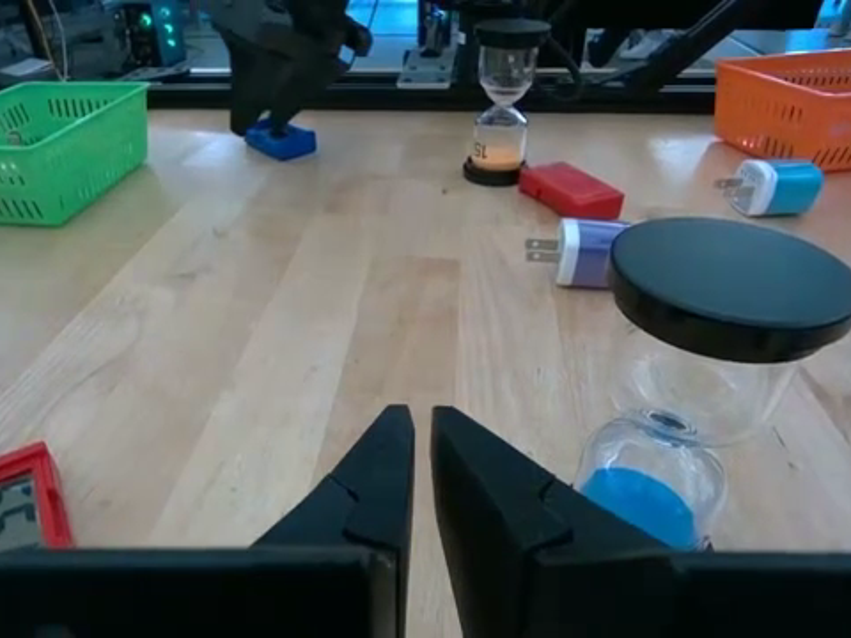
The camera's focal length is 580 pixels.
Along the camera's depth axis, the blue-sand hourglass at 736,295 relative to the red block at 559,185 is closer.
Sliding the red block at 559,185 over to the blue-sand hourglass would move it in the image in this vertical direction: down.
As viewed by the camera, the red block at 559,185 sits, relative to the gripper fingers, on the right.
As seen in the photo, from the gripper the blue-sand hourglass is off to the right.
